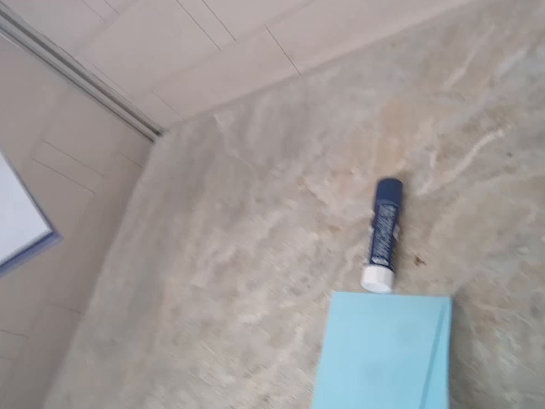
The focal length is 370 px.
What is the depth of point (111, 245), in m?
0.70
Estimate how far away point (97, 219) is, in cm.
74.9
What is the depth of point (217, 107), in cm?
67.7
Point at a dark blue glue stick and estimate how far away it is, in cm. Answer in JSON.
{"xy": [376, 281], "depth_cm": 31.1}
